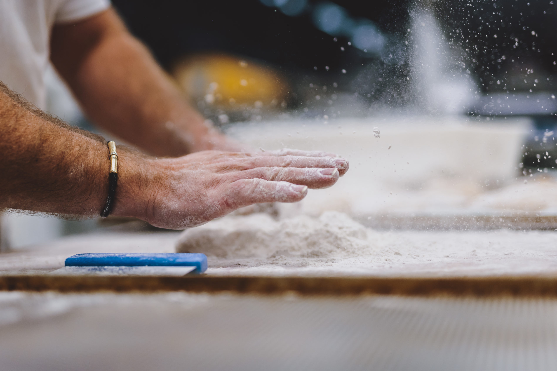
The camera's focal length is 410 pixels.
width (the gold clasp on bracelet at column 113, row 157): 0.6 cm
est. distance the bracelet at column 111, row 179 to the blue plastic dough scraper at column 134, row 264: 8.7 cm
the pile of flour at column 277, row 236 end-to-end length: 19.2 cm
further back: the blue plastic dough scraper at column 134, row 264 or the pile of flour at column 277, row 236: The pile of flour
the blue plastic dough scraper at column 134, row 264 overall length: 11.2 cm
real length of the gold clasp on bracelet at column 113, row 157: 2.7 cm
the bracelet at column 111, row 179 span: 6.2 cm
